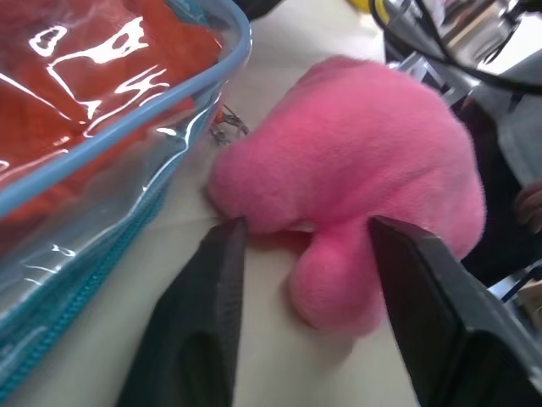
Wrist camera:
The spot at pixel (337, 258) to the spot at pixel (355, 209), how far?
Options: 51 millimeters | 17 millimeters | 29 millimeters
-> 17 millimeters
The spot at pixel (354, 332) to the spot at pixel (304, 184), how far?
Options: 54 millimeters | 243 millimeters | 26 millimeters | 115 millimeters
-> 54 millimeters
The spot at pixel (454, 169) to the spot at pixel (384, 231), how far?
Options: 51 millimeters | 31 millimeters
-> 31 millimeters
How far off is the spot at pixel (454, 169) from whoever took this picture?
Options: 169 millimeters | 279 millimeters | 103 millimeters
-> 103 millimeters
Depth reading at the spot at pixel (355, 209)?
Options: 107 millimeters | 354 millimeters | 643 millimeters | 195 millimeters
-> 107 millimeters
